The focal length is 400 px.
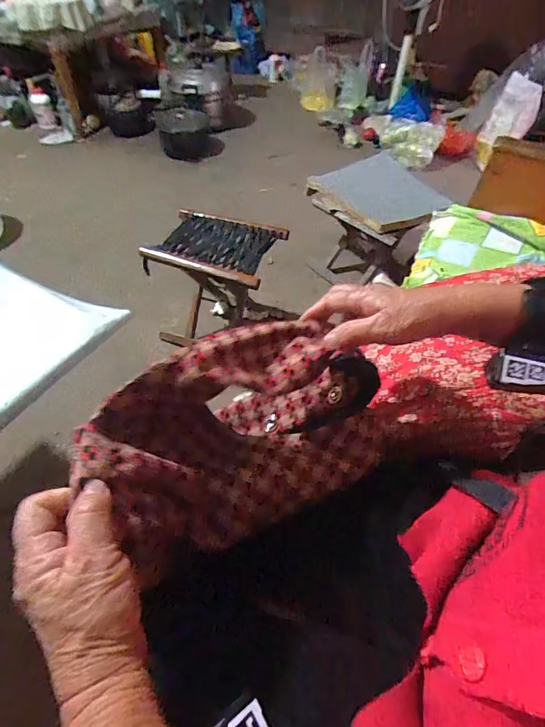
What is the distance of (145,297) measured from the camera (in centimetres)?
122.5

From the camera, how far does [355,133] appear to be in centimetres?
226.2

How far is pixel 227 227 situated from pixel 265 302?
36.9 centimetres

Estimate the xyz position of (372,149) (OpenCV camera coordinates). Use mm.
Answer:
(551, -1183, 2207)

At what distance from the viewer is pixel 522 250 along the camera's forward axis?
0.811 meters

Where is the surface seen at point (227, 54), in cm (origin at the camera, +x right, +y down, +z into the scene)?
(-23.9, -164.3, 212.4)

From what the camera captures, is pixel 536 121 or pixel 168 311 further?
pixel 536 121

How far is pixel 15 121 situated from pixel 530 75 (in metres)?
2.655

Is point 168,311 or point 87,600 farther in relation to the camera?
point 168,311

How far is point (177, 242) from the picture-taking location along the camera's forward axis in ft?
3.224

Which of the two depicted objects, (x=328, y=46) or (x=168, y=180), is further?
(x=328, y=46)

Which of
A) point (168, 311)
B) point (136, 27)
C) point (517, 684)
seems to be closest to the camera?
point (517, 684)

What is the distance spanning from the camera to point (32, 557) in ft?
0.742

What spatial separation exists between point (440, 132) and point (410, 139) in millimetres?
245

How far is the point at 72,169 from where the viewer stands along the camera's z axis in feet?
6.224

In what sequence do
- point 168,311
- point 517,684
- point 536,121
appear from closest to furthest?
point 517,684 → point 168,311 → point 536,121

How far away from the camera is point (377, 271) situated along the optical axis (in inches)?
51.58

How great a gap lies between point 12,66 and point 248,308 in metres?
1.690

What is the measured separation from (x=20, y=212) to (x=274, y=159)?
1.159 m

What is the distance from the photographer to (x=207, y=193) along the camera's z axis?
208.9 centimetres

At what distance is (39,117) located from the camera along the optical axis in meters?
2.016

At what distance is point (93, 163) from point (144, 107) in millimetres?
395

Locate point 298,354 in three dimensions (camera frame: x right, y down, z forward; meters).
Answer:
(0.024, -0.009, 0.372)
